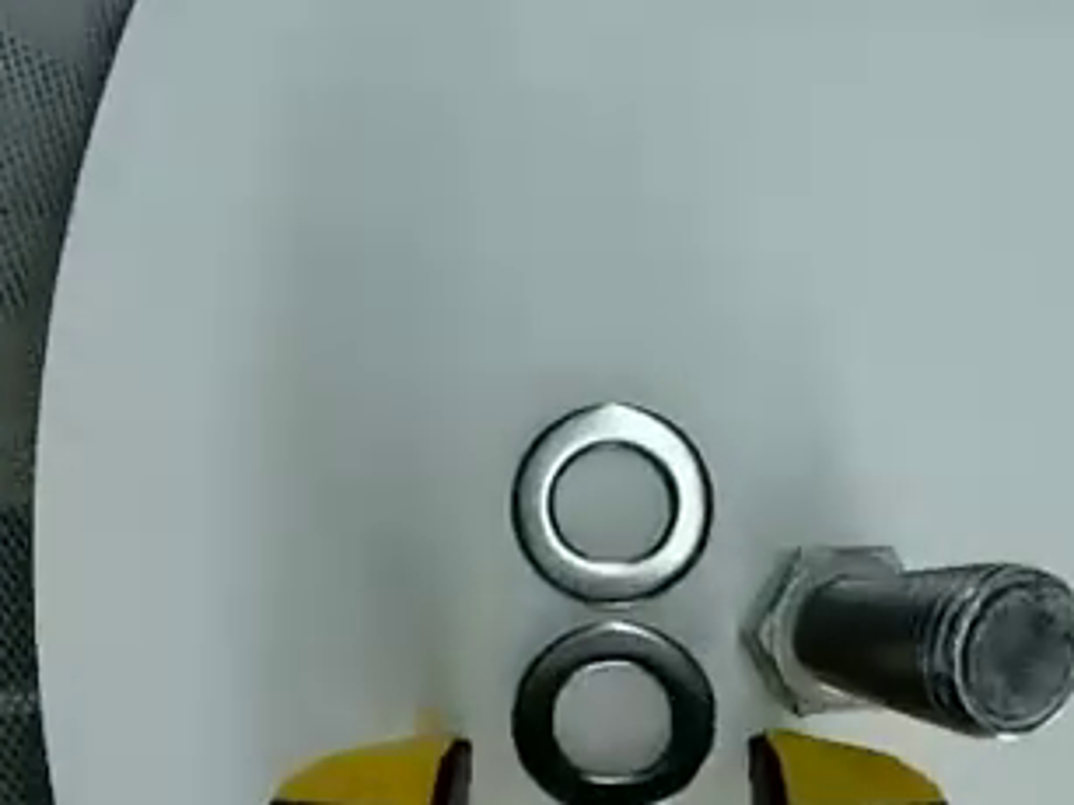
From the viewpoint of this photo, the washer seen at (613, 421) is 14.0 cm away.
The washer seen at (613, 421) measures 3.6 cm across.
